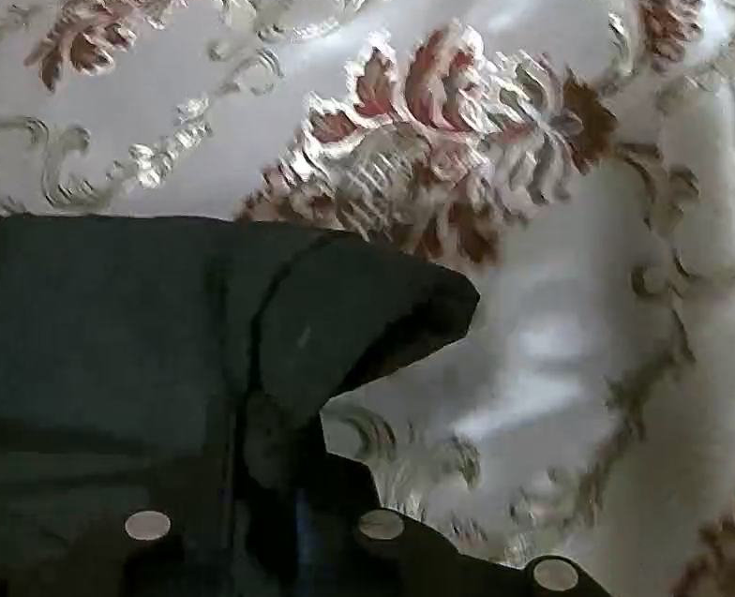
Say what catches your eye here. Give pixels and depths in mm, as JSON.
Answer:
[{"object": "bedspread", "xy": [530, 28], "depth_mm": 187}]

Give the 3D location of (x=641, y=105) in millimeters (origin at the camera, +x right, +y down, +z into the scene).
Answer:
(92, -59, 164)

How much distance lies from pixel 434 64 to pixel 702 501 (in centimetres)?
17.6

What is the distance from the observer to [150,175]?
0.805ft

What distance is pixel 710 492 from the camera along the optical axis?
139 millimetres

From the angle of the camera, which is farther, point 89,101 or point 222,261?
point 89,101

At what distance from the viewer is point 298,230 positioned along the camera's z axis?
170 mm

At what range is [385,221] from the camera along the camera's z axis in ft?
0.66

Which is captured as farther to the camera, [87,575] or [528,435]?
[528,435]

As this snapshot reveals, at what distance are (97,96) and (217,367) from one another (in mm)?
192

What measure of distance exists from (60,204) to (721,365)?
28.5cm

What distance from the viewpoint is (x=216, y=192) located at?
9.08 inches

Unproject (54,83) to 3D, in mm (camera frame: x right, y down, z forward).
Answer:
(-181, -128, 285)

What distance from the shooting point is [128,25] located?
0.28m

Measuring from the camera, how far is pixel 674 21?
0.16m

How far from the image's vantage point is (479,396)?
6.87 inches

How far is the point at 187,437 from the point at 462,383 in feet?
0.28

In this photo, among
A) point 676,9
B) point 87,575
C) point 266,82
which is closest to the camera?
point 87,575
